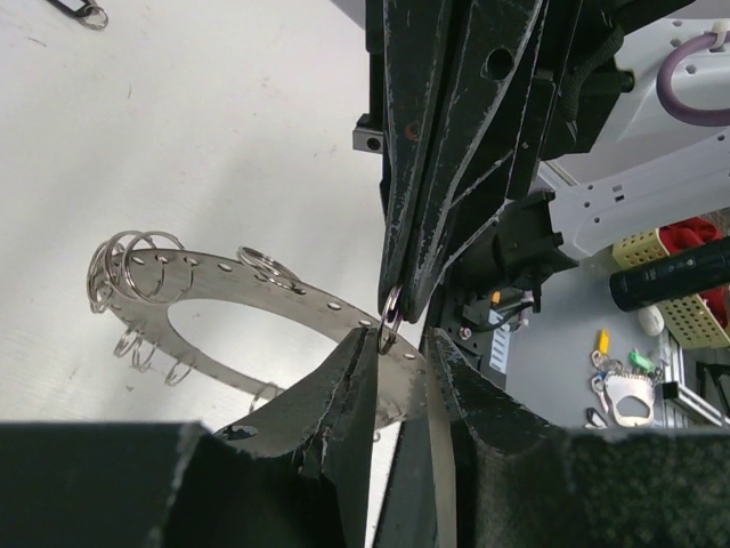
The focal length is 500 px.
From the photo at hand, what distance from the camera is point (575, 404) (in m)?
0.646

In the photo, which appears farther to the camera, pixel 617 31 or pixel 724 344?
pixel 724 344

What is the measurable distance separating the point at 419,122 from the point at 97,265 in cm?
30.1

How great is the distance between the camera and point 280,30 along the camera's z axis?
54.9cm

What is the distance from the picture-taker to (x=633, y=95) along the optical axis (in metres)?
0.293

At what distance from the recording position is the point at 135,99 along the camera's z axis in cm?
43.1

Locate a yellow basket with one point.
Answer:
[668,308]

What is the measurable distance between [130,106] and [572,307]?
1.981ft

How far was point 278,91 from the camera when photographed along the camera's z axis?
0.522 meters

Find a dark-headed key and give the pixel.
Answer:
[76, 9]

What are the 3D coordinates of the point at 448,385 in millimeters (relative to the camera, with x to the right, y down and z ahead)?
(17, 22, 96)

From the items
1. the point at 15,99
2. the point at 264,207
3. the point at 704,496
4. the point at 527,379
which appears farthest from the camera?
the point at 527,379

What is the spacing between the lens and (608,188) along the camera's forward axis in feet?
1.502

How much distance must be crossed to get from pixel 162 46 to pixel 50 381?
304mm

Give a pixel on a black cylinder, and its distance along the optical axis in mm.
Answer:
(684, 267), 701 mm

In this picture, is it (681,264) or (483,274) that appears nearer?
(483,274)

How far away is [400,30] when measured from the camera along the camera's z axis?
15.4cm

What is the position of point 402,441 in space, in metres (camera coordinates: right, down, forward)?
(0.036, 0.160, 0.473)

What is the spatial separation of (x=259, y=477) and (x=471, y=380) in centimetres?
6.4

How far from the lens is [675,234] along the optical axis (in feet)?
2.797
